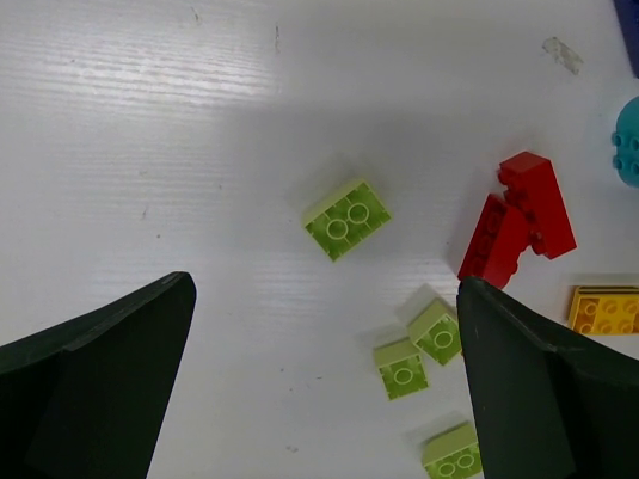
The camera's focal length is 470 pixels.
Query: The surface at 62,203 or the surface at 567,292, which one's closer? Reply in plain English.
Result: Looks like the surface at 62,203.
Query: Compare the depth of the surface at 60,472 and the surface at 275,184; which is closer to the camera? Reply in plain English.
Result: The surface at 60,472 is closer.
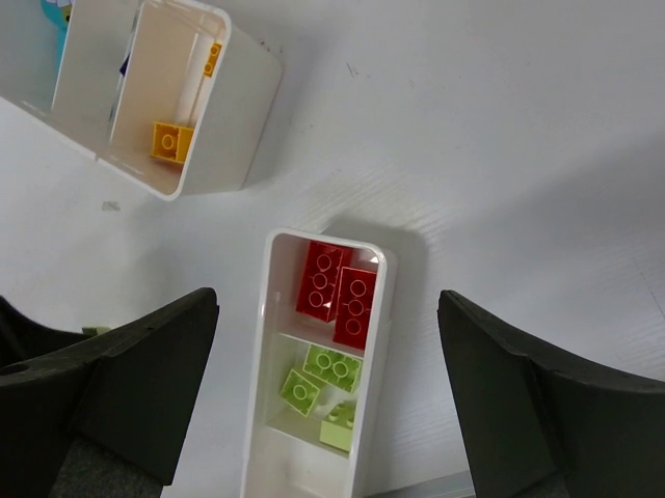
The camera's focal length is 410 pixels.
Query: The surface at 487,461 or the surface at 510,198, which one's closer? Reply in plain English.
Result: Looks like the surface at 487,461.
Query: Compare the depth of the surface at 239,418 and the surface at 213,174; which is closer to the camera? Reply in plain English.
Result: The surface at 213,174 is closer.
